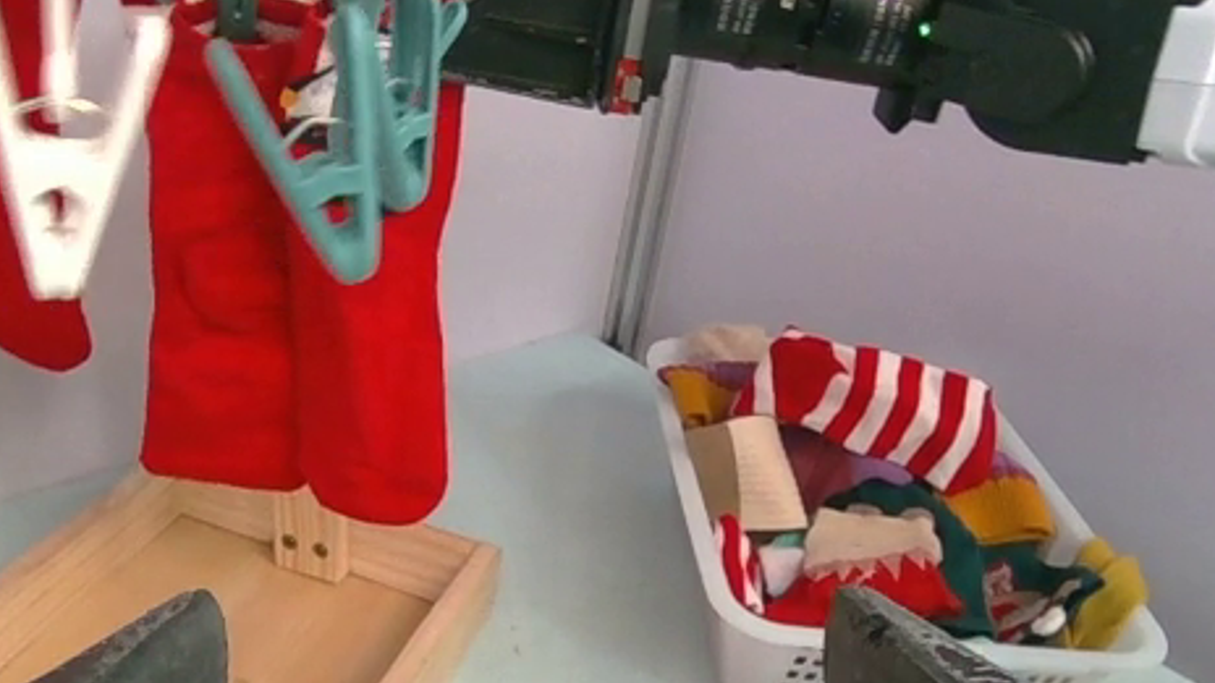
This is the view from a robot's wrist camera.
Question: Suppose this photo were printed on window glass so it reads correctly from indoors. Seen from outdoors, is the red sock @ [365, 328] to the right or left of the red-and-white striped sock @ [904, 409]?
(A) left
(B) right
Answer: B

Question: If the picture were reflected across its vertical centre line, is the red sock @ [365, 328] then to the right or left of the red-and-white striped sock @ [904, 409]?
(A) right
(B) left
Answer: A

